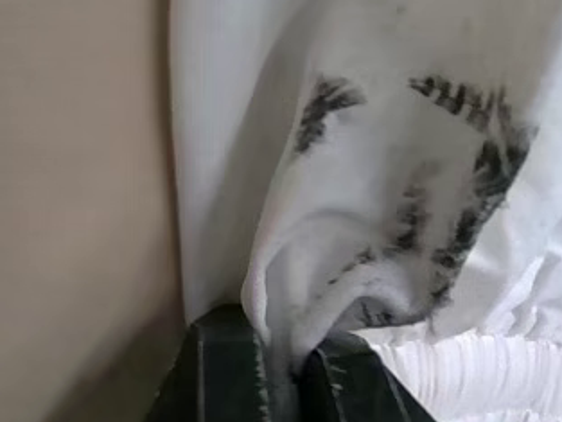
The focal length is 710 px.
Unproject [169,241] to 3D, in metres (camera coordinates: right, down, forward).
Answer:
(-0.013, 0.003, 0.081)

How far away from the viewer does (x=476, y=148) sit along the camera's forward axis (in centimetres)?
7.6

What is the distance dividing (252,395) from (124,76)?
0.04 m

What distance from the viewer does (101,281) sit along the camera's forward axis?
3.26 inches

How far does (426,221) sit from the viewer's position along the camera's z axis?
0.255 feet

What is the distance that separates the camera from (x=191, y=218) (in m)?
0.08

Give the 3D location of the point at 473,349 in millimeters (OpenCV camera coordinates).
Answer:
(35, 25, 129)

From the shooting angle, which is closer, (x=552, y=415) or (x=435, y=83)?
(x=435, y=83)

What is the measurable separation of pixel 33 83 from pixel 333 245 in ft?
0.12

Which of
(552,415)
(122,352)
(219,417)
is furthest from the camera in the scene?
(552,415)

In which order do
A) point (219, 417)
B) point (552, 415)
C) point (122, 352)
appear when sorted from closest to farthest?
point (219, 417) < point (122, 352) < point (552, 415)

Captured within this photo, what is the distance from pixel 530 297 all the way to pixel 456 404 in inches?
1.04

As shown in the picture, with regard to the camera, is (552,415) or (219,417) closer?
(219,417)

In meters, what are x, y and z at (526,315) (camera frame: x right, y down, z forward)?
(0.047, 0.020, 0.140)

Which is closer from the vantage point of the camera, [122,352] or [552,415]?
[122,352]

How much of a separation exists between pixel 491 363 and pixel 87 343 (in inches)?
3.23

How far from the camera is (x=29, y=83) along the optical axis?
0.07 metres

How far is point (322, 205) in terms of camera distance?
3.10 inches

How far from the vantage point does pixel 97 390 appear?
0.08 meters

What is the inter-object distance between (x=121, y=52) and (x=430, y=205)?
0.04 meters

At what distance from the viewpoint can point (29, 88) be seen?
7.2cm

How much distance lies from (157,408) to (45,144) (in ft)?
0.10

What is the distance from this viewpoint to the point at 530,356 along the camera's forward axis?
14.4cm
